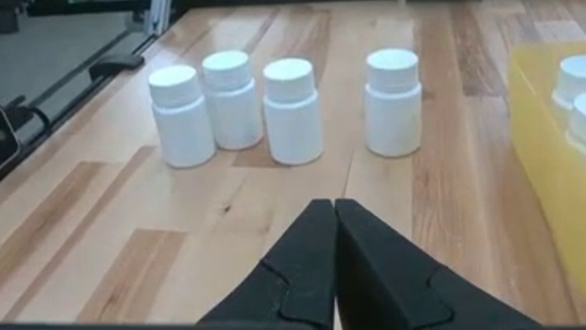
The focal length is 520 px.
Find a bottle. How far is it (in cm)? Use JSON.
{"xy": [188, 149], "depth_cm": 39.2}
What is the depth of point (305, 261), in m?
0.075
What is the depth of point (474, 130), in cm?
40.2
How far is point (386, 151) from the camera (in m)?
0.382
